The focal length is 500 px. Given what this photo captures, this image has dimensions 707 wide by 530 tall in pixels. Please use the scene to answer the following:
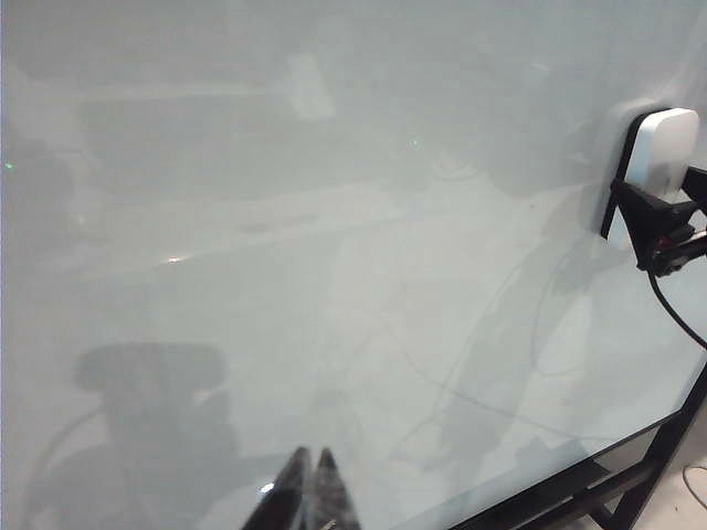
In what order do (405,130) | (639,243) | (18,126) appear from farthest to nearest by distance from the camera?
(639,243)
(405,130)
(18,126)

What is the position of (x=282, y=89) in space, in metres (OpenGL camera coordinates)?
(-0.044, 0.096, -0.273)

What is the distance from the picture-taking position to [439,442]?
502 mm

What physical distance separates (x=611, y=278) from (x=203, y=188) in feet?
1.345

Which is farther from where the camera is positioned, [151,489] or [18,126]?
[151,489]

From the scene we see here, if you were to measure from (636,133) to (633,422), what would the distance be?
1.516 feet

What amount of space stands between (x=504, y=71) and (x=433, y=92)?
5.5cm

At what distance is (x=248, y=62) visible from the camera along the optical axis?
0.851 ft

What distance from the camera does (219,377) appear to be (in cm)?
34.4

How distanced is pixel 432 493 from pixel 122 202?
440 mm

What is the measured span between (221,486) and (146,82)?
29.9 cm

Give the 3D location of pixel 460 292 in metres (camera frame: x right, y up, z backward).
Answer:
(0.080, -0.021, -0.412)

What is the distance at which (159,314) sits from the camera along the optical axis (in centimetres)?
30.3

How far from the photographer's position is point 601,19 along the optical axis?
345mm

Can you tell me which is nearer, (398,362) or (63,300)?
(63,300)

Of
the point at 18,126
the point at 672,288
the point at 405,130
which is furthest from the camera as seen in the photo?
the point at 672,288

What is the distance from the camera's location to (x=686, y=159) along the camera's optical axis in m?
0.429

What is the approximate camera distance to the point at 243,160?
0.925 ft

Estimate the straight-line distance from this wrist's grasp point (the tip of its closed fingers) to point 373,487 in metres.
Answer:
0.428

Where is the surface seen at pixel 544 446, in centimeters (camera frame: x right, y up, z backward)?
(22.0, -21.9, -61.1)

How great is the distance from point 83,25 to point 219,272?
0.143 metres

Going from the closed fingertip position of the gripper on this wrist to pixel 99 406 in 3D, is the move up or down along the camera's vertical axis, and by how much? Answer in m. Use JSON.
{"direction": "down", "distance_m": 0.050}

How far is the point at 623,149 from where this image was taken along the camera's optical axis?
1.386 feet

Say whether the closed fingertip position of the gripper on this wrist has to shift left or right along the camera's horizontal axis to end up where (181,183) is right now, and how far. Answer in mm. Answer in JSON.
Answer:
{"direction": "left", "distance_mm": 89}

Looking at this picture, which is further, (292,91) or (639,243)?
(639,243)

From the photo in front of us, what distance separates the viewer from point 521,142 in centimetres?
36.6

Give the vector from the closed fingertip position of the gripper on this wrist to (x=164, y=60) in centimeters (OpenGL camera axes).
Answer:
(-8.6, 13.7, -14.8)
